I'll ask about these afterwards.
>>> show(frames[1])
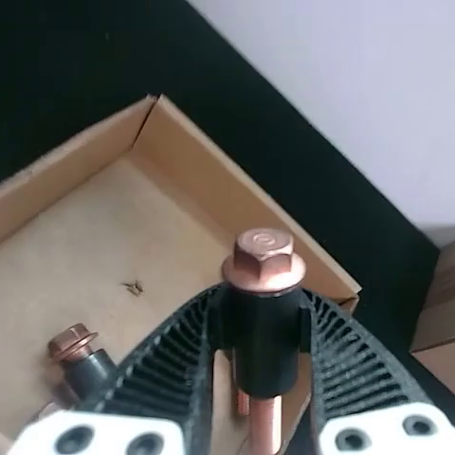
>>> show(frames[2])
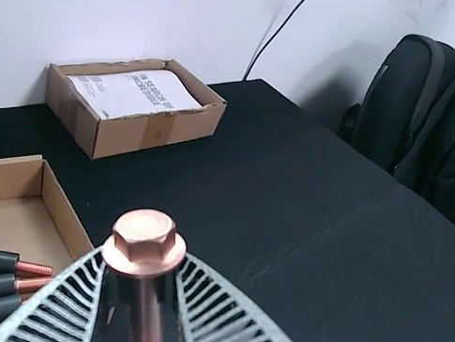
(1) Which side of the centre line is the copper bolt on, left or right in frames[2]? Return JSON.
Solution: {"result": "left"}
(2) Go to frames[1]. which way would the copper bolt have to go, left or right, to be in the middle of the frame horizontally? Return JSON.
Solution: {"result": "right"}
